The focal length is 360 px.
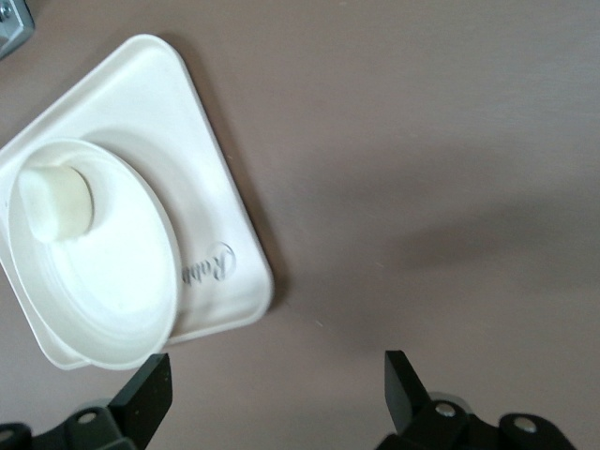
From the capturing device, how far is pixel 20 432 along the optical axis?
97mm

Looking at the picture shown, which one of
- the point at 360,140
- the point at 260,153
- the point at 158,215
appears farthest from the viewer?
the point at 158,215

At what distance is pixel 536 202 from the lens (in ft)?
0.625

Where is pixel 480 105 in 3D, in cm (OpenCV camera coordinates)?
(9.4, -6.4, 19.1)

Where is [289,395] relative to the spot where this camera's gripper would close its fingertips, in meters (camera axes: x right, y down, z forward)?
(0.000, 0.073, 0.120)

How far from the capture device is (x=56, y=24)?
294mm

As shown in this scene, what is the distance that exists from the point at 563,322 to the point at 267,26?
24.5 cm

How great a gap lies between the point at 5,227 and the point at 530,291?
0.475 m

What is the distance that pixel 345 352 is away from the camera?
0.838 feet

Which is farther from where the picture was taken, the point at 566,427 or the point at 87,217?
the point at 87,217

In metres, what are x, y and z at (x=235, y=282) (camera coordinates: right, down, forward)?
(-0.050, 0.042, 0.273)

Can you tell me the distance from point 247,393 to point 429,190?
218mm

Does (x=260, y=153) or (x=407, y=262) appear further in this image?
(x=260, y=153)

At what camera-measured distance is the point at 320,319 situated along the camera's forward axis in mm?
257

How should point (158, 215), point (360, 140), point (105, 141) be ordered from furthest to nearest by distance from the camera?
point (105, 141) → point (158, 215) → point (360, 140)

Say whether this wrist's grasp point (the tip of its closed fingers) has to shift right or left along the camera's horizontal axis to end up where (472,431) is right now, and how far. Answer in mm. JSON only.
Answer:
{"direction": "right", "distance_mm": 58}

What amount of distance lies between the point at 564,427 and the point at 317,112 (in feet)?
0.777

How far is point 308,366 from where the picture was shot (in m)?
0.270

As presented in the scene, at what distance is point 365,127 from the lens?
21.7 cm

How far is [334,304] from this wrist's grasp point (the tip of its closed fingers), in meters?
0.093

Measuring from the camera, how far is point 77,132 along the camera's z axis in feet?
1.008

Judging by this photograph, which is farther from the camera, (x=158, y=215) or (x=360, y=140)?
(x=158, y=215)

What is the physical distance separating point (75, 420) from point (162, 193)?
20.4 cm

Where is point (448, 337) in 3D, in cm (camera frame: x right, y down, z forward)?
(9.1, 6.9, 22.5)

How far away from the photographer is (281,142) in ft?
0.785

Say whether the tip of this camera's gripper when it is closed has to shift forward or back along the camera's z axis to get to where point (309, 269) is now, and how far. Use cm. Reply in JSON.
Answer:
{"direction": "forward", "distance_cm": 8.8}

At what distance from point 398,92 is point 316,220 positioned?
0.306 feet
